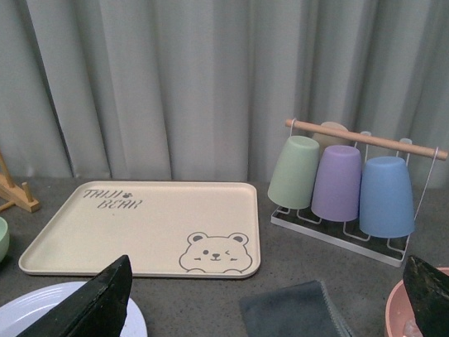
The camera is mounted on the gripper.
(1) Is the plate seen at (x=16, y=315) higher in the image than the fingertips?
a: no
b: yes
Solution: a
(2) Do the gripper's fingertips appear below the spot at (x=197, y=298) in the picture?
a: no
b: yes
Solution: a
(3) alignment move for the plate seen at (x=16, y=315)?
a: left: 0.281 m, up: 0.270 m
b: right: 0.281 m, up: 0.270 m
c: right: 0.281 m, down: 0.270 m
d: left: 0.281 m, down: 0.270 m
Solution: d
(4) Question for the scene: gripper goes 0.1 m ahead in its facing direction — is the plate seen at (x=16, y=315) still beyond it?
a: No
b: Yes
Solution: b
